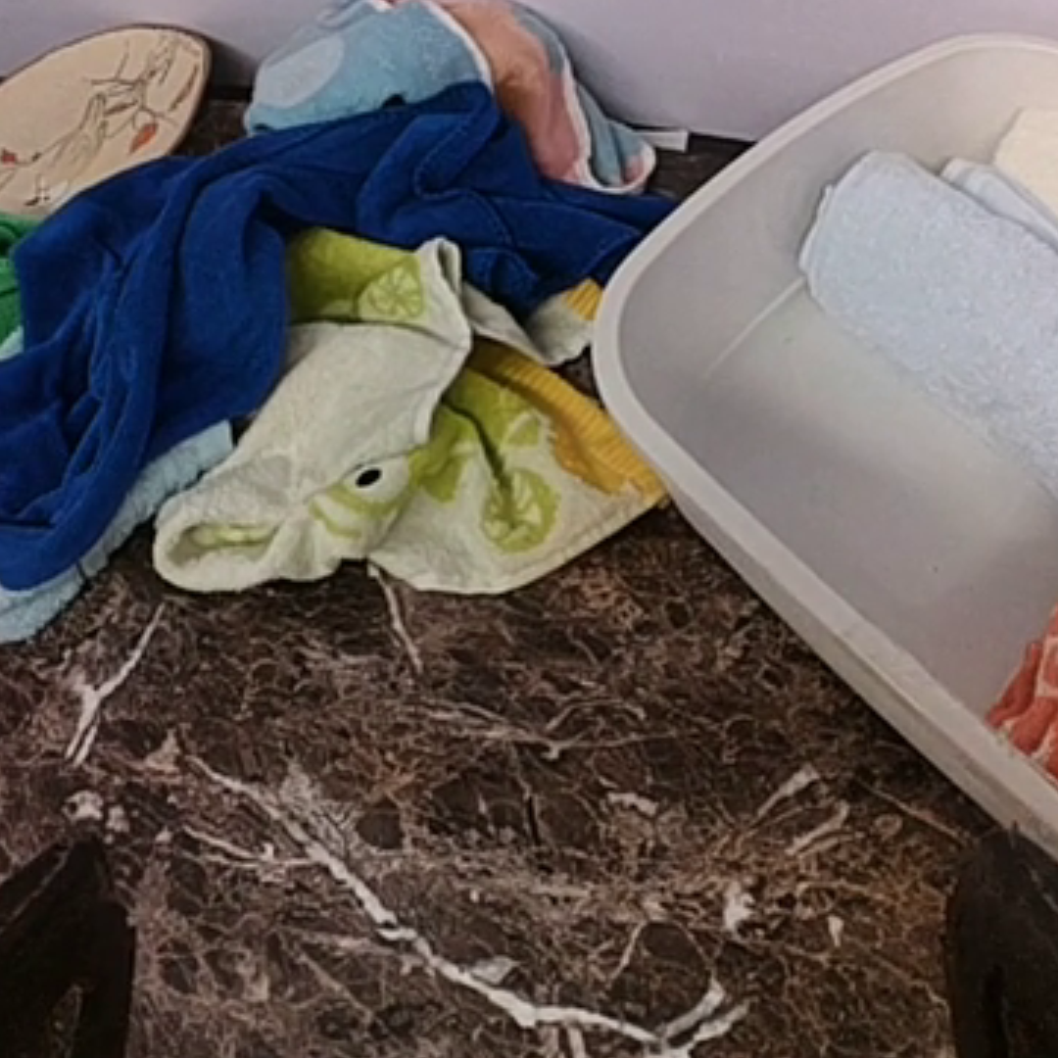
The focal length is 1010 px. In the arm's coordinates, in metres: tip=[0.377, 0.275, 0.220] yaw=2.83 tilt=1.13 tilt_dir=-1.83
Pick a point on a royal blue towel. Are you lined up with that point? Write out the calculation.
Royal blue towel: pixel (154, 280)
Going straight down, the gripper lands at: (626, 1018)
Error right in the image ≈ -0.161 m
Error up in the image ≈ 0.240 m
Image right, in the arm's axes = (cos(yaw), sin(yaw)) = (cos(2.83), sin(2.83)) = (-0.952, 0.307)
Image up, in the arm's axes = (-sin(yaw), cos(yaw)) = (-0.307, -0.952)
Move = error right * image right + error up * image up = -0.161 * (-0.952, 0.307) + 0.240 * (-0.307, -0.952) = (0.080, -0.278) m
New position = tip + move = (0.377, 0.275) + (0.080, -0.278) = (0.457, -0.003) m
Length of the move = sqrt(0.080^2 + (-0.278)^2) = 0.289 m
Lined up (within 0.02 m)? 0.289 >= 0.02, so no
